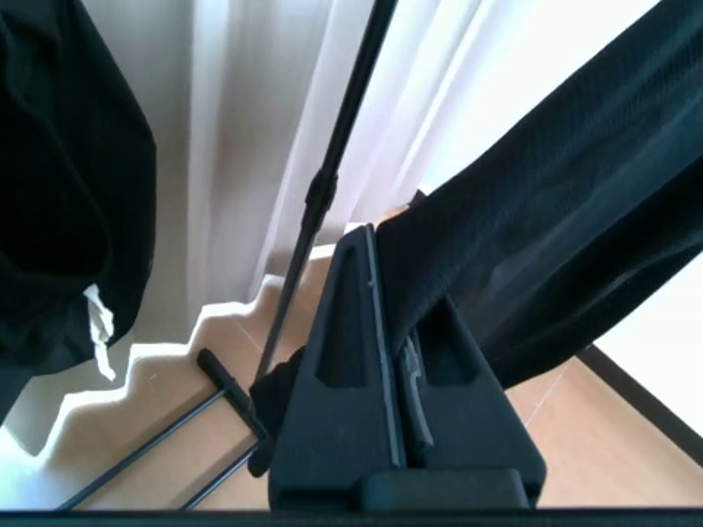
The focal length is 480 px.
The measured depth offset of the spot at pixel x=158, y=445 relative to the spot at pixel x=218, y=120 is 0.423 m.
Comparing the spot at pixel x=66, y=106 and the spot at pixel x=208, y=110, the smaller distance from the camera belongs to the spot at pixel x=66, y=106.
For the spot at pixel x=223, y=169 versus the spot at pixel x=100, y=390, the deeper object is the spot at pixel x=100, y=390.
